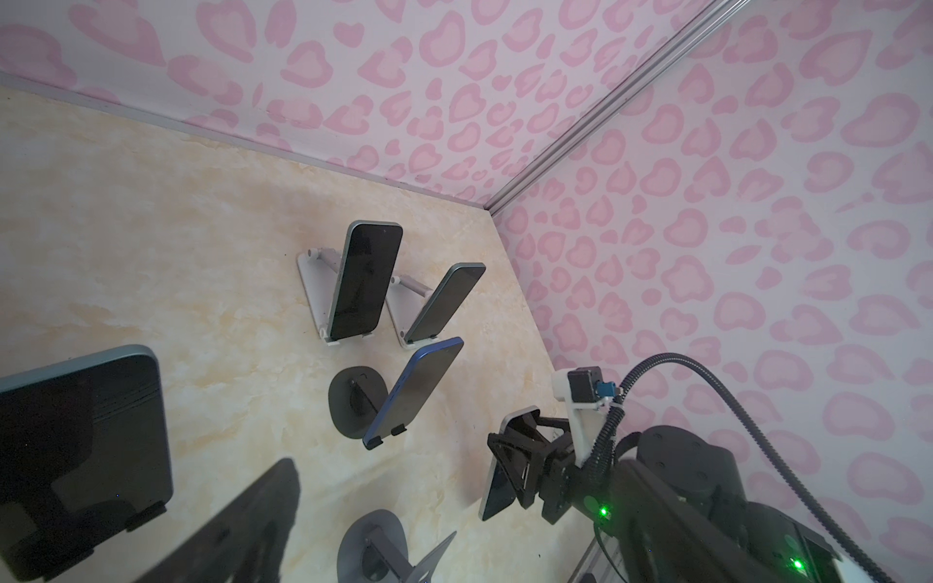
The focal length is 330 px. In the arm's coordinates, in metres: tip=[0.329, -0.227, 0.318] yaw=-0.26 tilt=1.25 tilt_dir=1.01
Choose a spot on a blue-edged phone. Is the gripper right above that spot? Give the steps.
Blue-edged phone: pixel (429, 363)
Going straight down, the gripper lands at: (213, 534)
Offset right in the image ≈ 0.101 m
Offset up in the image ≈ 0.124 m
Image right, in the arm's axes = (cos(yaw), sin(yaw)) = (cos(-0.26), sin(-0.26)) = (0.966, -0.257)
Image up, in the arm's axes = (-sin(yaw), cos(yaw)) = (0.257, 0.966)
Move = offset right × image right + offset up × image up = 0.101 × (0.966, -0.257) + 0.124 × (0.257, 0.966) = (0.129, 0.094) m
Target = tip + move = (0.329, -0.227) + (0.129, 0.094) = (0.458, -0.133) m
Distance to move = √(0.129² + 0.094²) = 0.160 m
Lined up (within 0.02 m)? 0.160 ≥ 0.02, so no
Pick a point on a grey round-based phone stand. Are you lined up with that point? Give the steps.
Grey round-based phone stand: pixel (357, 393)
Going straight down, the gripper lands at: (213, 534)
Offset right in the image ≈ 0.103 m
Offset up in the image ≈ 0.140 m
Image right, in the arm's axes = (cos(yaw), sin(yaw)) = (cos(-0.26), sin(-0.26)) = (0.966, -0.257)
Image up, in the arm's axes = (-sin(yaw), cos(yaw)) = (0.257, 0.966)
Move = offset right × image right + offset up × image up = 0.103 × (0.966, -0.257) + 0.140 × (0.257, 0.966) = (0.135, 0.109) m
Target = tip + move = (0.329, -0.227) + (0.135, 0.109) = (0.464, -0.118) m
Distance to move = √(0.135² + 0.109²) = 0.174 m
Lined up (within 0.02 m)? 0.174 ≥ 0.02, so no
